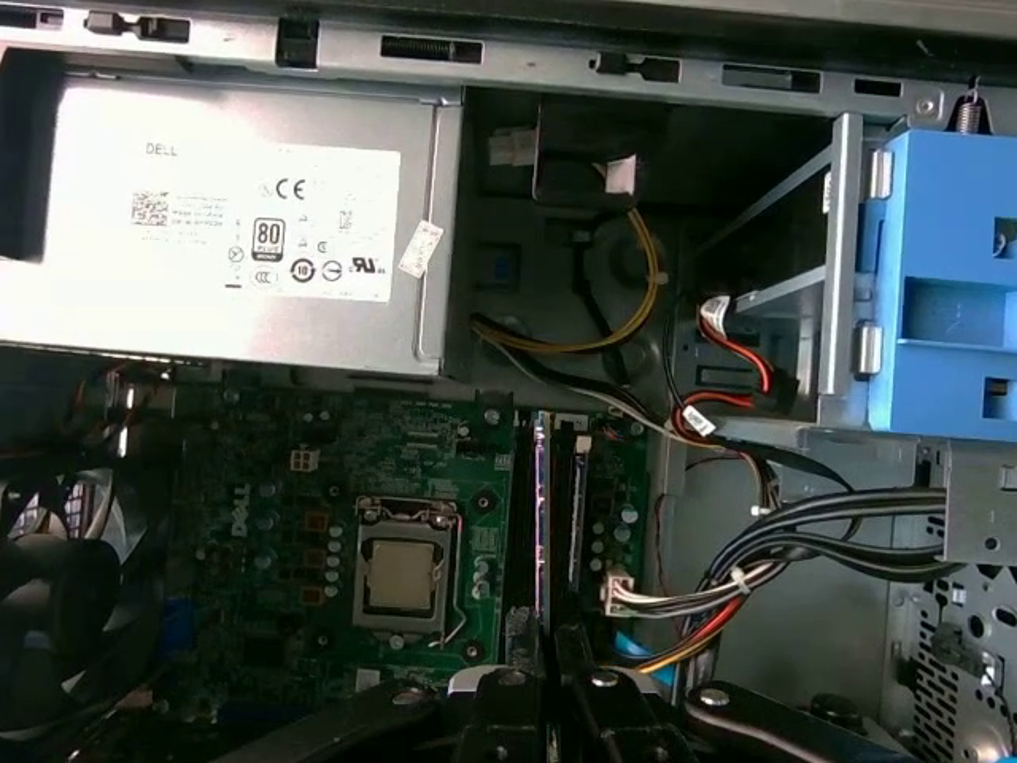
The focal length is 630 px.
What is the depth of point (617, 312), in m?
0.328
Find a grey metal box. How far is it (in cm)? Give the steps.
Position in the image: (231, 221)
Endpoints: (47, 206), (451, 233)
Size in pixels = sqrt((451 - 47)**2 + (233 - 206)**2) = 405 px
Actual size ~ 11.4 cm
Distance = focal length * actual size / size in pixels = 630 * 11.4 / 405 = 17.7 cm
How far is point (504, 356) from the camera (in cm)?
32.5
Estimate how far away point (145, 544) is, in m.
0.258
